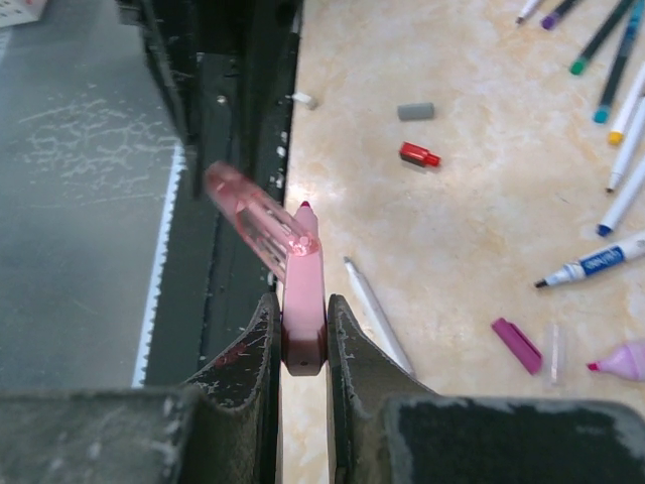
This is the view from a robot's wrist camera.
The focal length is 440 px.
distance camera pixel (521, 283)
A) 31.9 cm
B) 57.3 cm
A)

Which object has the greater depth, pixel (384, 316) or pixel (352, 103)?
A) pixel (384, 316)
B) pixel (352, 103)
B)

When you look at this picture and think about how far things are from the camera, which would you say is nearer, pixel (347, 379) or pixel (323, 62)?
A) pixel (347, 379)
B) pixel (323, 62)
A)

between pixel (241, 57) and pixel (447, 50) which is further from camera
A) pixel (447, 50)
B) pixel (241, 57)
A)

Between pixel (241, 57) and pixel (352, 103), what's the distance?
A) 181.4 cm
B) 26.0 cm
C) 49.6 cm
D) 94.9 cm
B)

